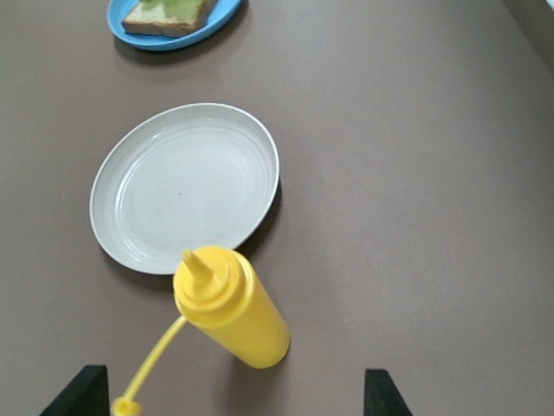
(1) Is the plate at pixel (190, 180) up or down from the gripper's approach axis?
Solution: up
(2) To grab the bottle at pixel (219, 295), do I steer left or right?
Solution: left
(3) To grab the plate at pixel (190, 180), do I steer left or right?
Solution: left
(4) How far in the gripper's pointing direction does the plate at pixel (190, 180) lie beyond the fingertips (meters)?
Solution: about 0.304 meters
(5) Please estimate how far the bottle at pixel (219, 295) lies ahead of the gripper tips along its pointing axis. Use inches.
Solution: about 2.9 inches
